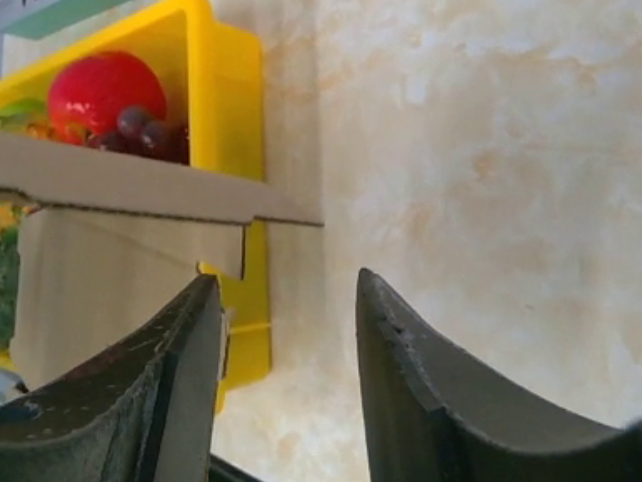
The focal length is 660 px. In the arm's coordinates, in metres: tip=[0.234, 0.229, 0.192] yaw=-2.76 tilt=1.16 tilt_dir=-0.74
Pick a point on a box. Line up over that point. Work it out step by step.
Box: at (47, 185)
Going straight down, the gripper lands at: (590, 277)
Offset right in the picture ≈ 0.004 m
Offset up in the picture ≈ 0.018 m
Picture right, in the arm's axes = (cos(yaw), sin(yaw)) = (cos(-2.76), sin(-2.76)) = (-0.928, -0.372)
Picture up, in the arm's axes = (-sin(yaw), cos(yaw)) = (0.372, -0.928)
Move = offset right * picture right + offset up * picture up = 0.004 * (-0.928, -0.372) + 0.018 * (0.372, -0.928) = (0.003, -0.018) m
Goal = tip + move = (0.234, 0.229) + (0.003, -0.018) = (0.237, 0.211) m
Length of the move = sqrt(0.003^2 + (-0.018)^2) = 0.018 m
Lined up before moving (within 0.02 m)? 0.018 < 0.02, so yes
